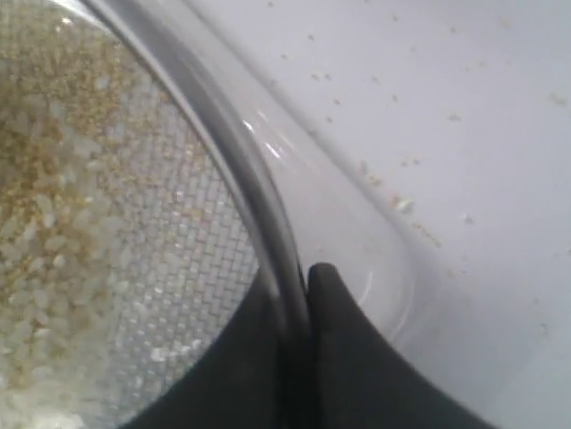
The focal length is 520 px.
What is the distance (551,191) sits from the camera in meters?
0.18

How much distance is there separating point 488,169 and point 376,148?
4.0 centimetres

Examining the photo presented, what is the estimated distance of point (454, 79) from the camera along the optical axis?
179 mm

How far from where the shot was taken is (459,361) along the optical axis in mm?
197

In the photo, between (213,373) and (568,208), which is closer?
(213,373)

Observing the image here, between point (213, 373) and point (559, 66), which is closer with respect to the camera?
point (213, 373)

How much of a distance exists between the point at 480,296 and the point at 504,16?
0.326 ft

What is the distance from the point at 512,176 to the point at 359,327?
0.11 meters

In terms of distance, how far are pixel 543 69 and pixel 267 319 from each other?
0.14 meters

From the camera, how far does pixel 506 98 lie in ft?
0.58

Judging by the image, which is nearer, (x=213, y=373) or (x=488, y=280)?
(x=213, y=373)

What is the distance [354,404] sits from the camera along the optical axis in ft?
0.24

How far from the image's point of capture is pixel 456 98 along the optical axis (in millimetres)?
180

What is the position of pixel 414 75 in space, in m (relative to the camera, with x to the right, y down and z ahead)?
(0.046, -0.049, 0.181)

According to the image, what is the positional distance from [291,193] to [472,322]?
0.268 ft

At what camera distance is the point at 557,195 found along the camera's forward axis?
18.2 cm

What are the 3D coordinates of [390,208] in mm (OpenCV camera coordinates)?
(38, -2, 189)

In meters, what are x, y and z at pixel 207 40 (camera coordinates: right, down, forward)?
(-0.028, -0.063, 0.185)

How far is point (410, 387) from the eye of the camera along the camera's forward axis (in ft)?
0.26

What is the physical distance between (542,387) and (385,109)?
4.61 inches

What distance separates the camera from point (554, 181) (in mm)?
181
